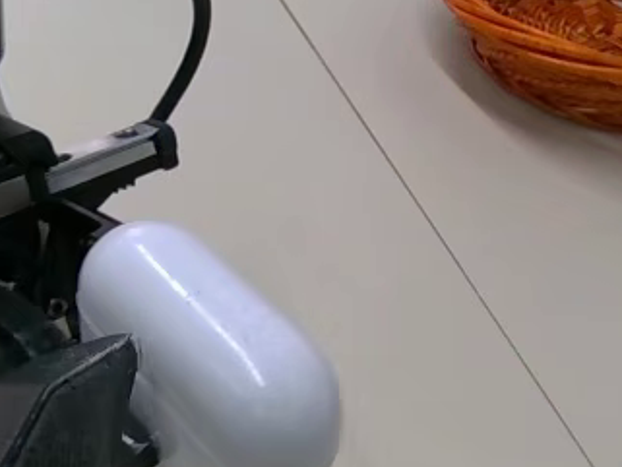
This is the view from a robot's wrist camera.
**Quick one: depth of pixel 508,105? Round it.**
I'd say 20 in.

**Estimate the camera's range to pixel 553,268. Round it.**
Depth: 16 in.

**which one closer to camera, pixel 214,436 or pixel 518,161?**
Looks like pixel 214,436.

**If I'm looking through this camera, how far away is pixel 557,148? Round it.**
It's about 19 in away.

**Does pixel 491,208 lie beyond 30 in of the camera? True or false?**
False

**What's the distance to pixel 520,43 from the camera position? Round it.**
19 in, roughly.

